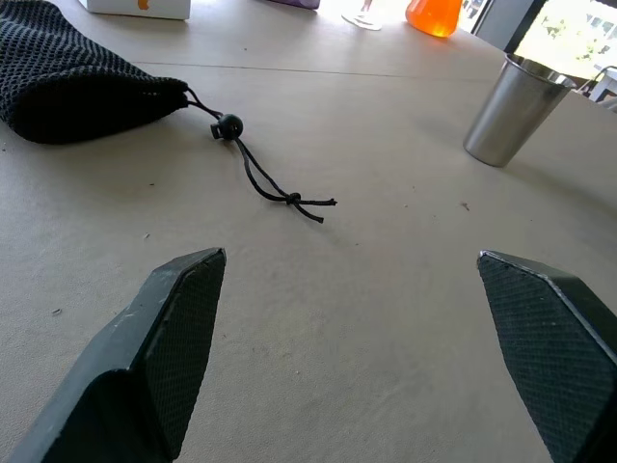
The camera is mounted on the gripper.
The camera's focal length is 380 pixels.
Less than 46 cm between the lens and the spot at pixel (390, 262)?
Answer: Yes.
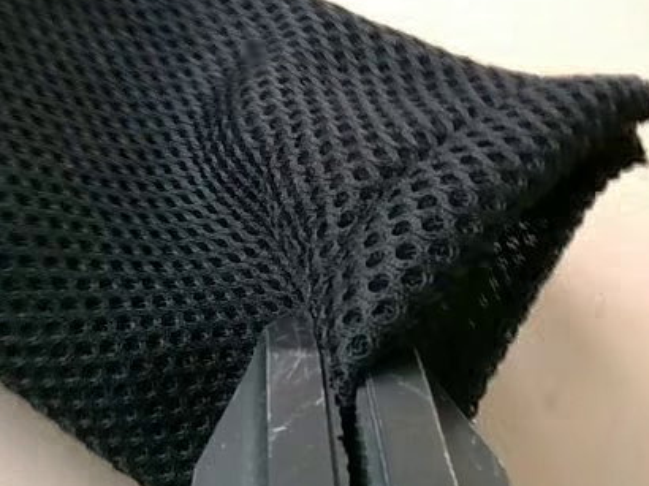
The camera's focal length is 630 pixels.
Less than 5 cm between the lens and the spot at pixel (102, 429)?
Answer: No.
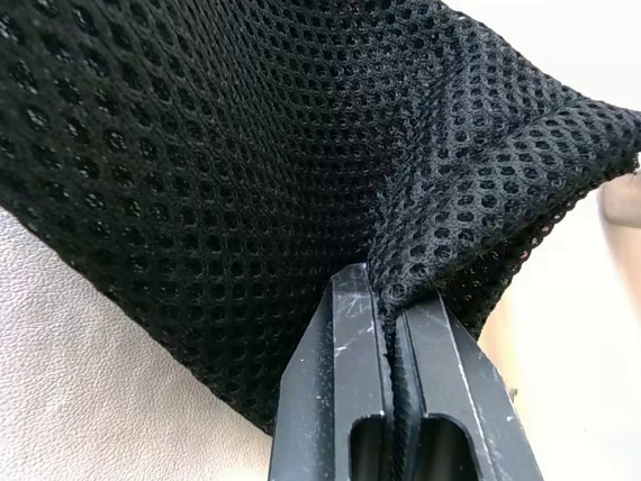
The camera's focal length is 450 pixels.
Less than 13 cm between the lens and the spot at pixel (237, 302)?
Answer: Yes.
